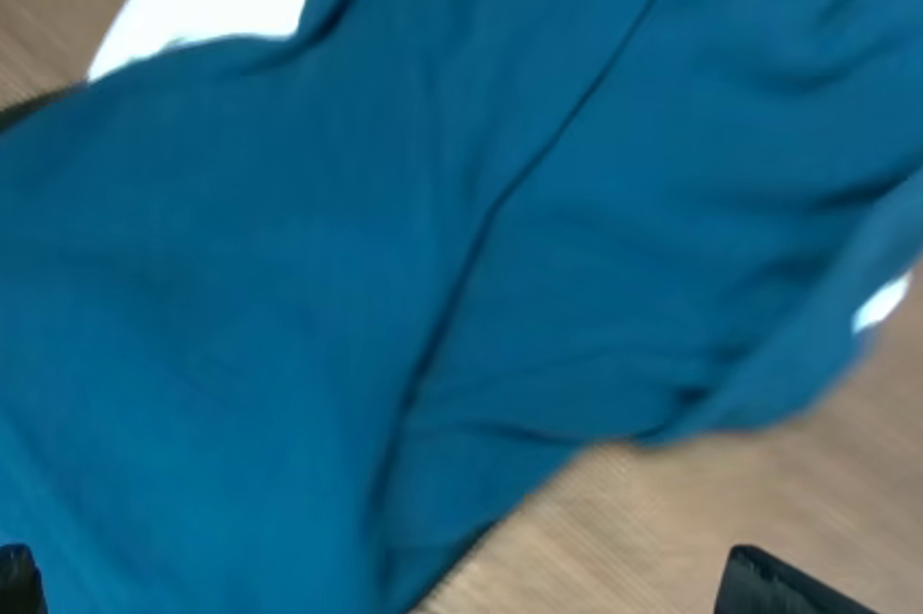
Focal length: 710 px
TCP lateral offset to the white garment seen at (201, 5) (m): left by 0.062
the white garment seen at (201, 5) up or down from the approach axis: up
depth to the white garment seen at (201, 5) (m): 0.236
